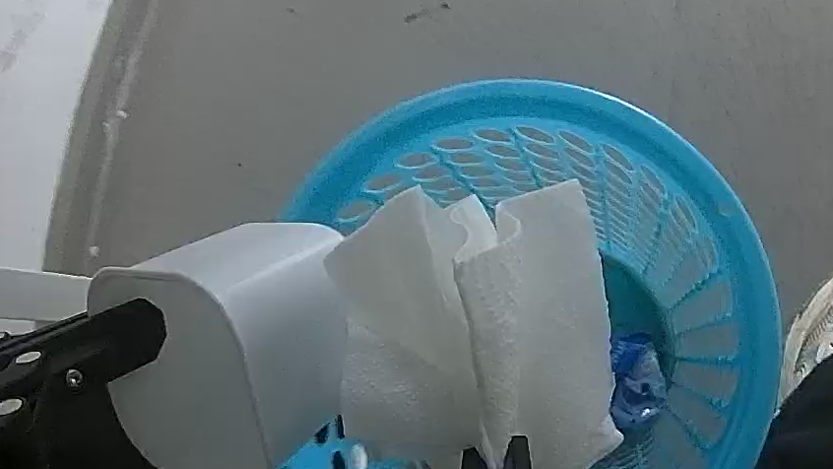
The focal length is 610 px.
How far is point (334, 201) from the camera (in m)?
0.32
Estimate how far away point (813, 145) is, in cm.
46.3
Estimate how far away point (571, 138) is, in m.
0.30
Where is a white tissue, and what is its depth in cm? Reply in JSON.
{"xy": [475, 319], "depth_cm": 12.3}
